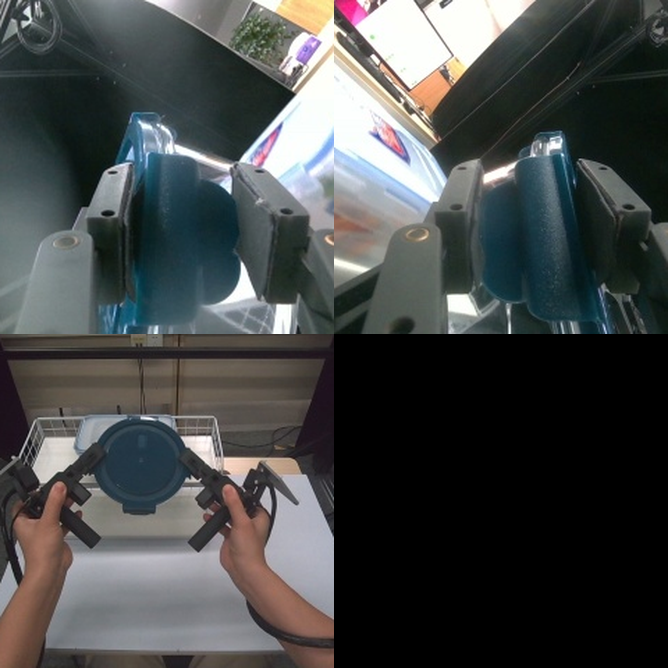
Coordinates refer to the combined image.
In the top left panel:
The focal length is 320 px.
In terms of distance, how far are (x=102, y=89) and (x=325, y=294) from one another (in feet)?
5.613

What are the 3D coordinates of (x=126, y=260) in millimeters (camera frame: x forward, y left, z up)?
(83, 11, -24)

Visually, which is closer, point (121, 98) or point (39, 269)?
point (39, 269)

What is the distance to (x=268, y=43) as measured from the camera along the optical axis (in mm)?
4403

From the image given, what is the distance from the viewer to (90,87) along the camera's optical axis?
1677 millimetres

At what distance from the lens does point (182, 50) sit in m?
1.420

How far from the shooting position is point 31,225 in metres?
1.334

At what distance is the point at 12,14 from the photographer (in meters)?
1.395

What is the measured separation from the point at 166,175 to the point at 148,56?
4.917 ft

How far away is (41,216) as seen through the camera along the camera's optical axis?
1.367 m

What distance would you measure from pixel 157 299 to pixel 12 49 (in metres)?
1.729

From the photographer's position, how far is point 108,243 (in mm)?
78

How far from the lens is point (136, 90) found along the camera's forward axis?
62.31 inches

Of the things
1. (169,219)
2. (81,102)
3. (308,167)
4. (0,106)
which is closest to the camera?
(169,219)

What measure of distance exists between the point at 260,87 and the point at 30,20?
3.747 feet

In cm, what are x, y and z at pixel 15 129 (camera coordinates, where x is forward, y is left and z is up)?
(145.1, 69.8, 17.4)

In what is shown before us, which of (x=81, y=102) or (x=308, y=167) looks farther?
(x=81, y=102)
